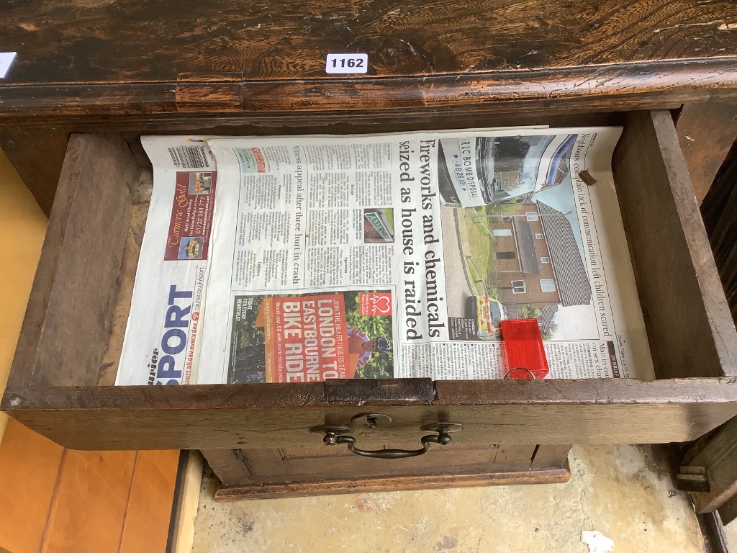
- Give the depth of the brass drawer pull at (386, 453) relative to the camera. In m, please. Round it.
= 0.61
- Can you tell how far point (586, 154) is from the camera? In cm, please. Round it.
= 70
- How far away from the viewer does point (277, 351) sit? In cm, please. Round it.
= 65
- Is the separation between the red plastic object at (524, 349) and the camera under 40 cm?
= no
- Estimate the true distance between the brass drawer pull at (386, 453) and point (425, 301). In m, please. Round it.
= 0.14
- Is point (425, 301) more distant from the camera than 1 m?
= no
